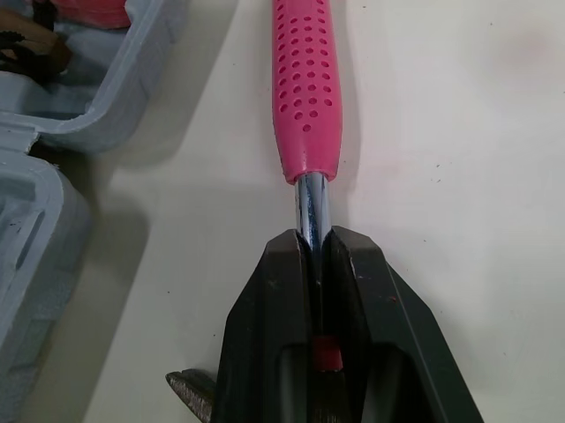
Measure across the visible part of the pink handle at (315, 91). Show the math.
True size: about 2.0 cm
Endpoints: (273, 91), (340, 91)
Size in pixels = 340 - 273 = 67 px
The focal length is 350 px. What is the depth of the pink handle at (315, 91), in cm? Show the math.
Distance = focal length * true size / size in pixels = 350 * 2.0 / 67 = 10.4 cm
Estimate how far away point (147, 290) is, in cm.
10.2
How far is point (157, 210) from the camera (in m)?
0.110
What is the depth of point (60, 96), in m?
0.123
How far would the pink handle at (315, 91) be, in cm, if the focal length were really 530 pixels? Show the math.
Distance = focal length * true size / size in pixels = 530 * 2.0 / 67 = 15.8 cm
